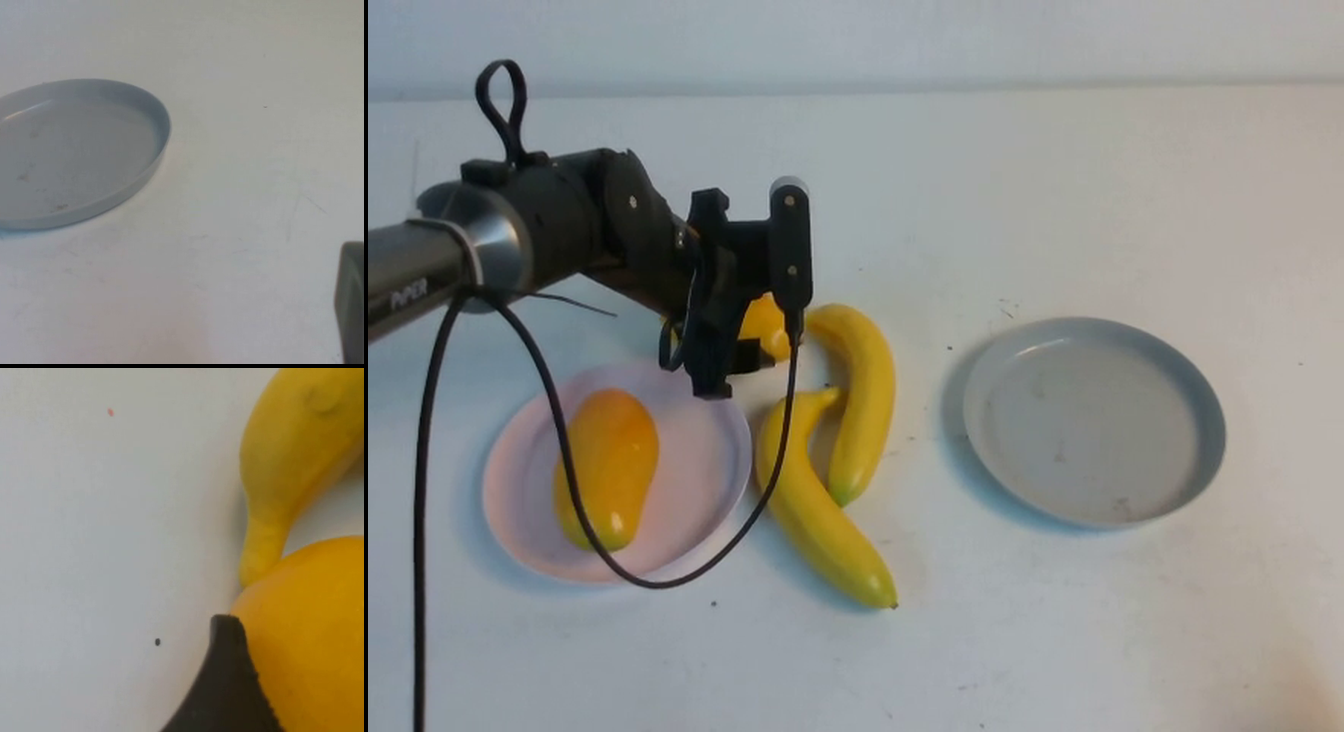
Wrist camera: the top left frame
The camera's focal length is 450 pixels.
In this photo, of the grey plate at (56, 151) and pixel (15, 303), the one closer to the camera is pixel (15, 303).
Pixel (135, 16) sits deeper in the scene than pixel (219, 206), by 280 mm.
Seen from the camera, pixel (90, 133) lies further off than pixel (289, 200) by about 73 mm.
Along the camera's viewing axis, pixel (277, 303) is 277 mm out.
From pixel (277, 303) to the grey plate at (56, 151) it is 229 mm.
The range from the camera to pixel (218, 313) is 273 mm.
